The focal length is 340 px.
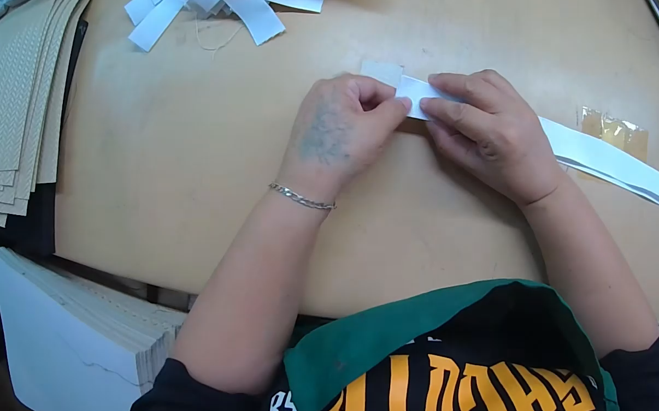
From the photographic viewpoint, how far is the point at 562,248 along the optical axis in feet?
0.69

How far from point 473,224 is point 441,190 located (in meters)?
0.04

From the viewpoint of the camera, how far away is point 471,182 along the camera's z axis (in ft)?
0.88

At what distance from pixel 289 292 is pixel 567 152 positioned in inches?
10.63

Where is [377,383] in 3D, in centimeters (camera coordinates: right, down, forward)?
(2.6, 10.4, 17.6)

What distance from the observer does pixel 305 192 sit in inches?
7.96

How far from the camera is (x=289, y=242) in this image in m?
0.21

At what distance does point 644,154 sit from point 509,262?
209 millimetres

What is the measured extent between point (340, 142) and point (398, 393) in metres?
0.15

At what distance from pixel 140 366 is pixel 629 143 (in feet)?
1.91

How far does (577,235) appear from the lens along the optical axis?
20.1 cm

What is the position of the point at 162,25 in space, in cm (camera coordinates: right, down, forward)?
(-18.3, -19.0, 29.0)

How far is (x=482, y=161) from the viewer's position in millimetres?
224

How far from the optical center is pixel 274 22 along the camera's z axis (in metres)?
0.27

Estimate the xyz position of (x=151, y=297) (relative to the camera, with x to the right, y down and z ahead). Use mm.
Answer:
(-255, 127, 418)

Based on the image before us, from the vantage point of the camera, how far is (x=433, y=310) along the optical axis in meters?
0.17

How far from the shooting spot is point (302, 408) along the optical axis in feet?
0.53
